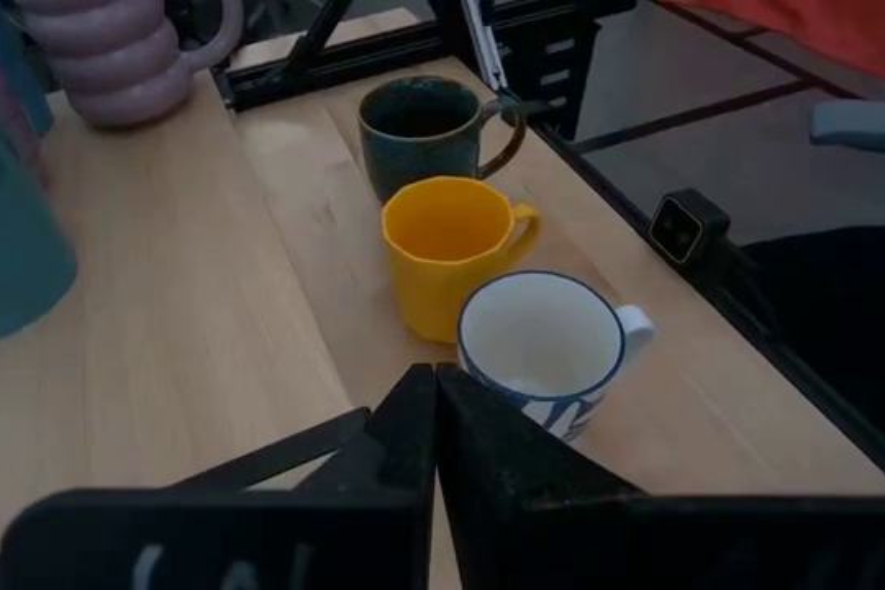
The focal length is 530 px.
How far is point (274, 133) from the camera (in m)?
0.627
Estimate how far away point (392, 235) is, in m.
0.379
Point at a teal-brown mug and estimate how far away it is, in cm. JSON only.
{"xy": [425, 115], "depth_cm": 46.5}
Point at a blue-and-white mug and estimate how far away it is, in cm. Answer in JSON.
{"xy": [548, 343], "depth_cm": 30.1}
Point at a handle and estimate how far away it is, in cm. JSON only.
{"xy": [205, 56], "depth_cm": 39.8}
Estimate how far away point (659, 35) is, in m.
2.458
